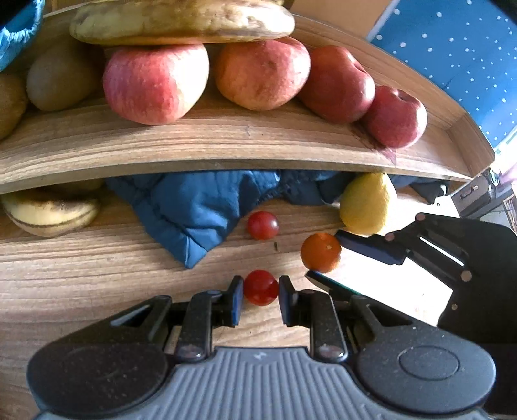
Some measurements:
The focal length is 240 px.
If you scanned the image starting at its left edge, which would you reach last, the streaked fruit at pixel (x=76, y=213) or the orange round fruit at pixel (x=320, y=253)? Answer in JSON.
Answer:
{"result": "the orange round fruit"}
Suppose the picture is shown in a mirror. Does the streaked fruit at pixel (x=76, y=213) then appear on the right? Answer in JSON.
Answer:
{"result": "yes"}
